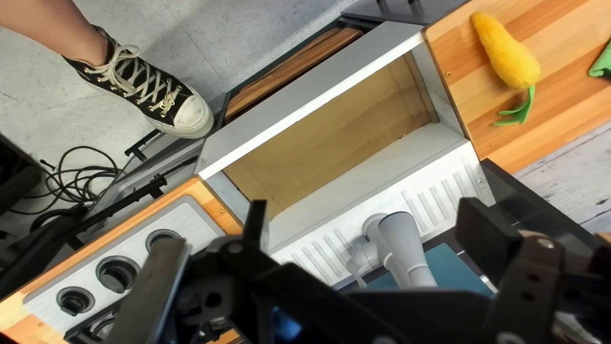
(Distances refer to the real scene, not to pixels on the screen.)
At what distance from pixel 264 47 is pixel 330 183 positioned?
0.507 metres

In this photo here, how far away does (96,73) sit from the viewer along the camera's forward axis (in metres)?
0.559

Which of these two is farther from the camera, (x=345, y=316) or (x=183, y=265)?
(x=183, y=265)

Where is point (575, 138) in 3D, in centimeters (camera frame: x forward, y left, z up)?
(48.2, -37.3, 4.6)

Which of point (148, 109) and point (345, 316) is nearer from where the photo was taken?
point (345, 316)

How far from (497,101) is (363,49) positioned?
0.611 feet

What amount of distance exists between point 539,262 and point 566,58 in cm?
42.7

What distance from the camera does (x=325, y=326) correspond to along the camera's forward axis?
73 mm

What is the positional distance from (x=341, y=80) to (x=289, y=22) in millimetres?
548

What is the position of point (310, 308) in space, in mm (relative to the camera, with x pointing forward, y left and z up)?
(80, -1, -31)

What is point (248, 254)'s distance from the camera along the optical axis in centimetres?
11.0

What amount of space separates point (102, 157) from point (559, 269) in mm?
1129

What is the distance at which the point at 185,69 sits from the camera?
0.933 meters

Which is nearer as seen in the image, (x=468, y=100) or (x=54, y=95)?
(x=468, y=100)

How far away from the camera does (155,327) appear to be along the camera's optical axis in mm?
80

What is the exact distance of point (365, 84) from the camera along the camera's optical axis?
516 millimetres

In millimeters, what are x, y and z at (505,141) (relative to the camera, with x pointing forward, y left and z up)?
(473, -270, 41)

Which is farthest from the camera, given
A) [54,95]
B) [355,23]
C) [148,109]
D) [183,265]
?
[54,95]

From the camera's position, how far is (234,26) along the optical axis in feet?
2.942

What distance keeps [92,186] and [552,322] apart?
1.188m

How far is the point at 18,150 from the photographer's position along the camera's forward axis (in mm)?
976

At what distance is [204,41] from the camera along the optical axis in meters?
0.906

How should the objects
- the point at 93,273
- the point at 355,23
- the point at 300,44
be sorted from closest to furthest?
the point at 93,273, the point at 355,23, the point at 300,44
